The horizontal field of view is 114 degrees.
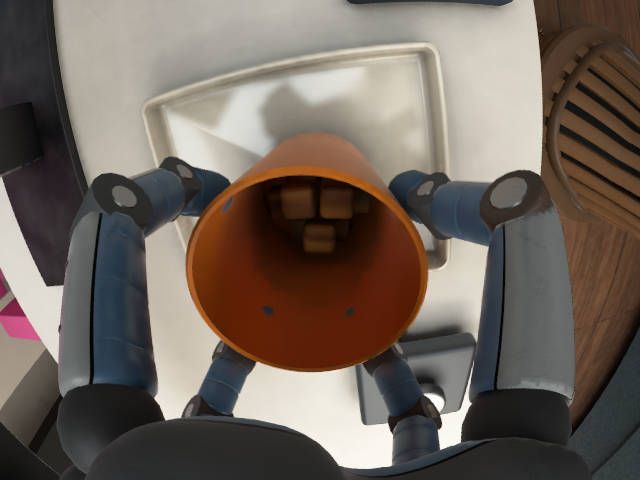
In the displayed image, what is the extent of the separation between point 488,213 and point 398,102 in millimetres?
169

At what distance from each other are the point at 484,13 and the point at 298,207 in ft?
0.704

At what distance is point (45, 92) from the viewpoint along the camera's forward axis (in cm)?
20.3

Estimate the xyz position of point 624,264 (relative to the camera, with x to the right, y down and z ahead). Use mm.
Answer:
(1564, 126, 1122)

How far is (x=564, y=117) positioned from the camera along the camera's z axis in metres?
0.581

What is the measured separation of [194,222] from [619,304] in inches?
82.29

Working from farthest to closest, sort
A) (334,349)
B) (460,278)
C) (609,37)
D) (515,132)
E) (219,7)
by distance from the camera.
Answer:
(609,37) > (460,278) > (515,132) > (219,7) > (334,349)

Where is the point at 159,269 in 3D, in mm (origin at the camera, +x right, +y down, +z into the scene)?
(-163, 30, 298)

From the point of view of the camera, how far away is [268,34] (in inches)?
8.03

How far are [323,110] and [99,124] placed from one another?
0.204 meters

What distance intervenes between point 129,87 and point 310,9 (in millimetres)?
162

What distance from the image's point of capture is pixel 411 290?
13.6 cm

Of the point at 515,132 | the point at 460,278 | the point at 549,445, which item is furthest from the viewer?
the point at 460,278

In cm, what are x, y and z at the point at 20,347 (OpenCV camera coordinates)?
(-90.8, 32.6, 63.4)

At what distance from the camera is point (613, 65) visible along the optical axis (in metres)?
0.485

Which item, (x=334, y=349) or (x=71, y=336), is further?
(x=334, y=349)

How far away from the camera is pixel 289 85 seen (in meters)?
0.218

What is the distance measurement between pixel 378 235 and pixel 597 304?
1796 millimetres

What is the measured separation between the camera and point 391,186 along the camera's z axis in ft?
0.469

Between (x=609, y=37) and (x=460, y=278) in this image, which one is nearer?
(x=460, y=278)

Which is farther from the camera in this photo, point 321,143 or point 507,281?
point 321,143

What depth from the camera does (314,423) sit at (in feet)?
1.342

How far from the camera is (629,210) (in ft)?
1.614
